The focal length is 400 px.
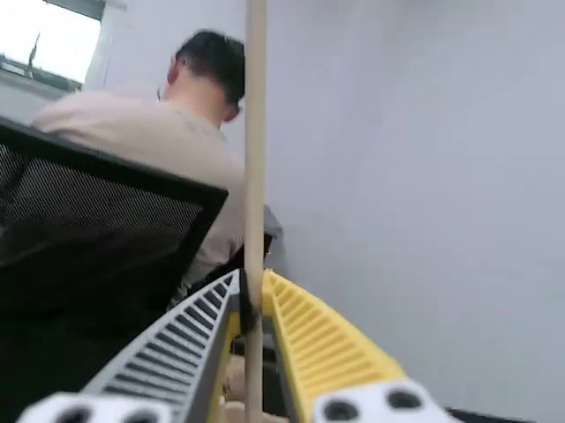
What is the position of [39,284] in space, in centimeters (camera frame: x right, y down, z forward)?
(-37.6, 11.4, 61.9)

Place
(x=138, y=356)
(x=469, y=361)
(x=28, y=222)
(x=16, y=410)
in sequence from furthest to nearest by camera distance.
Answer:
(x=469, y=361) > (x=28, y=222) > (x=16, y=410) > (x=138, y=356)

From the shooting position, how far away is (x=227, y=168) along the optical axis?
2.376 ft

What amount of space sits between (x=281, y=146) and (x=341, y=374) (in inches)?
67.92

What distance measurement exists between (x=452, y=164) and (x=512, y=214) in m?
0.227

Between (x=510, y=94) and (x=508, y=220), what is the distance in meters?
0.290

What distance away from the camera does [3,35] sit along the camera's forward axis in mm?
2569

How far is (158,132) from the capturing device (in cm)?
66.7

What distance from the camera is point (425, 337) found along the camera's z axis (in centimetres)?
96.6

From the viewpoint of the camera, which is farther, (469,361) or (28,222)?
(469,361)

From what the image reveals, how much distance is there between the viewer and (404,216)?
1143 millimetres

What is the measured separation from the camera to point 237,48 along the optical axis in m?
0.803

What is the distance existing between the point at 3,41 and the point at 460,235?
299.4cm

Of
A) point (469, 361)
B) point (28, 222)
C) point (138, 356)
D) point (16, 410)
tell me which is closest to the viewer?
point (138, 356)

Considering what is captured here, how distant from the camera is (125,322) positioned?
0.693 meters

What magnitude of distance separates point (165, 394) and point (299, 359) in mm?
30

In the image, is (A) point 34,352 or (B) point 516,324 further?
(B) point 516,324

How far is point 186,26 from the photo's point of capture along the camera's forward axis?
7.716 ft

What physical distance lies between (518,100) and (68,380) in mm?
960

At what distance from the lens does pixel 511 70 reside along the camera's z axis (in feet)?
2.970

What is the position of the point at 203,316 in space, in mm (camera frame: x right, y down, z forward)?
(-21, 28, 105)

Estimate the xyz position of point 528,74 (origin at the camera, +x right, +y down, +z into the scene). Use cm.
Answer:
(53.1, -29.5, 86.3)

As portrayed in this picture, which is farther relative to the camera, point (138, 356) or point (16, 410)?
point (16, 410)
